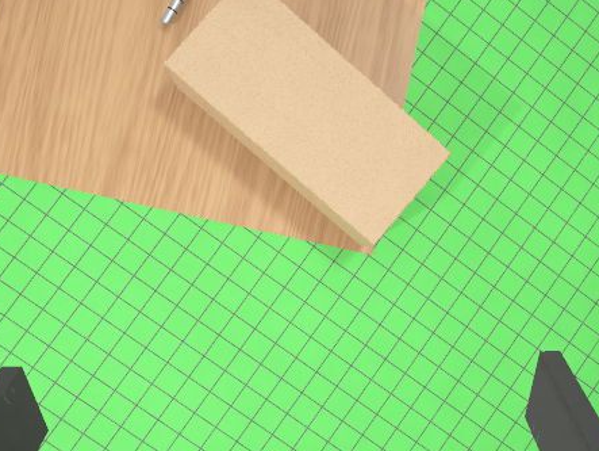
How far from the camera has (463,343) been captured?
0.340 m

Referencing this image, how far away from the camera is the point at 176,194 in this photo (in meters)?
0.338

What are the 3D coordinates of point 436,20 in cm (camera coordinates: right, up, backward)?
(8.9, 13.3, -35.2)

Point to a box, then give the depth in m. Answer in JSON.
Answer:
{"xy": [306, 111], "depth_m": 0.300}

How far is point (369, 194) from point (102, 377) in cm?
19.7

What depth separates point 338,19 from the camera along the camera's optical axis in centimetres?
34.9

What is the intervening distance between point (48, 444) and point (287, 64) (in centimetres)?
26.7

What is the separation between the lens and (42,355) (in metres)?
0.330

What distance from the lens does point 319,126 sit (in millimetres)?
299

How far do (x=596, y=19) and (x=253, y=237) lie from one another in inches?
10.68

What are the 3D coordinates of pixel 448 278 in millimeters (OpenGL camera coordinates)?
(97, -34, -342)

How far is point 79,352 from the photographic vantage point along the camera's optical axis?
33.1 centimetres

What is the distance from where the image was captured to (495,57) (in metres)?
0.353

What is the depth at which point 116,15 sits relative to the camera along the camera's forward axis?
34.3 cm
